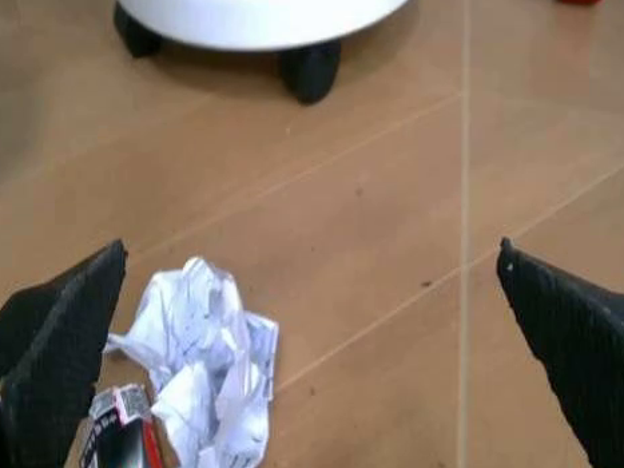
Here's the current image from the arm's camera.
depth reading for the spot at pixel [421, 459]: 28.2 cm
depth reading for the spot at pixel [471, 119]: 48.4 cm
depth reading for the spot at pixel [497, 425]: 29.8 cm
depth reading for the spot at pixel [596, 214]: 41.1 cm
